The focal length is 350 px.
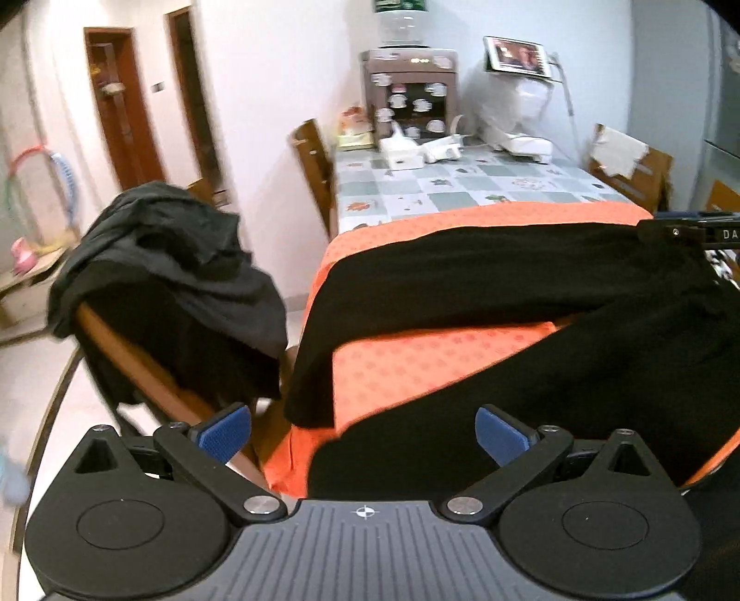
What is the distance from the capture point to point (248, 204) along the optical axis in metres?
1.286

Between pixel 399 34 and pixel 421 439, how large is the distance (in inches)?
44.28

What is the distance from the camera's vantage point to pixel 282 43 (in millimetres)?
886

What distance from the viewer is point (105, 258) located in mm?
363

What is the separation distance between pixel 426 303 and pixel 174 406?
0.404 metres

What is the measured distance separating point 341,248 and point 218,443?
49.0 cm

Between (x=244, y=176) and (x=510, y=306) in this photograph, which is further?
(x=244, y=176)

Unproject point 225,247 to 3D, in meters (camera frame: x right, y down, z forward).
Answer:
(-0.225, -0.120, 0.519)

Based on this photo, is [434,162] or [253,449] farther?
[434,162]

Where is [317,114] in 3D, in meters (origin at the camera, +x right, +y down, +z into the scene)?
(-0.169, -0.749, 1.082)

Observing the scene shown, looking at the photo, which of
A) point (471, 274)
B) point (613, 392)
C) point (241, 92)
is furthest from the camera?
point (241, 92)

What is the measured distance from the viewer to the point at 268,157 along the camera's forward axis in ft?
3.838

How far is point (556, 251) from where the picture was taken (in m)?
0.486

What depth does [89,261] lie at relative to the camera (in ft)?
1.151

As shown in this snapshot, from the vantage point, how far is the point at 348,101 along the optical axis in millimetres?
1061

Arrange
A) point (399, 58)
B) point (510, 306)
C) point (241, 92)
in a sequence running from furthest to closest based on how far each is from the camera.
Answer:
point (241, 92) → point (399, 58) → point (510, 306)

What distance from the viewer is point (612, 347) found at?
0.324 meters

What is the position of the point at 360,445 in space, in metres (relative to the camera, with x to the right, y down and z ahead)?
(-0.004, 0.113, 0.302)

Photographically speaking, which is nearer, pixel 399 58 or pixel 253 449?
pixel 253 449

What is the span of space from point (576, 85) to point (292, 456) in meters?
1.716

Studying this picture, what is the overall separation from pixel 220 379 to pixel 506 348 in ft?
1.440

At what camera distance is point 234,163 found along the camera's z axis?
3.831ft

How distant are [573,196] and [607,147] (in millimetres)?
796
